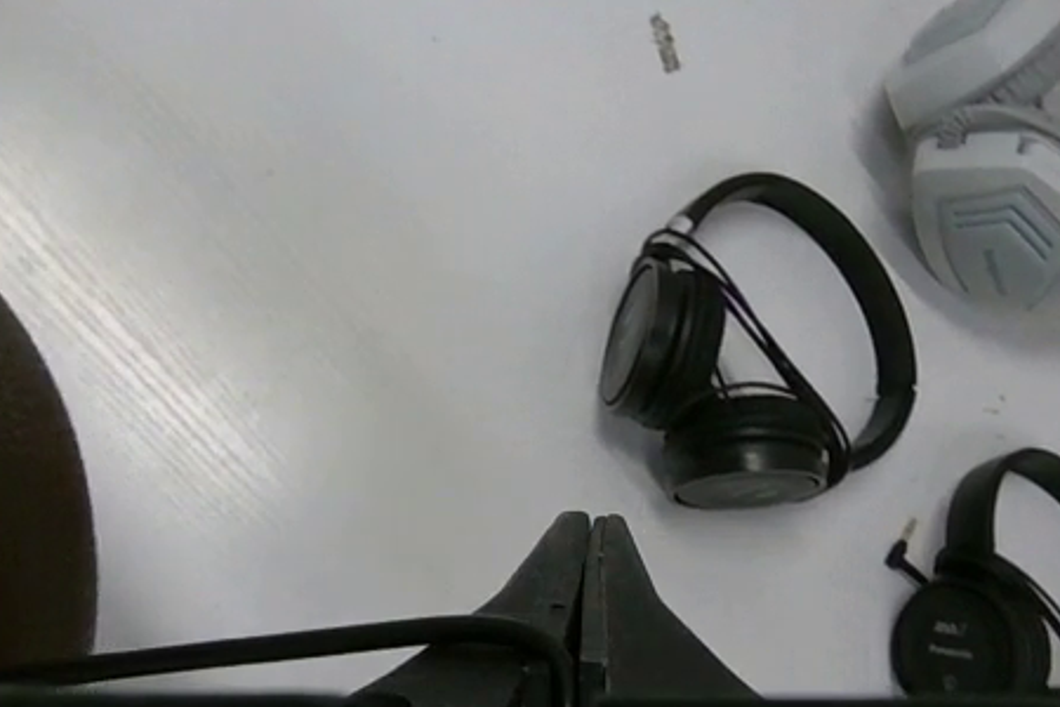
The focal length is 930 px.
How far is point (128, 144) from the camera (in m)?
0.350
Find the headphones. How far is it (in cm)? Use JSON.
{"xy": [750, 444], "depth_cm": 36.1}
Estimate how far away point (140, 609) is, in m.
0.324
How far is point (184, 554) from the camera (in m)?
0.333
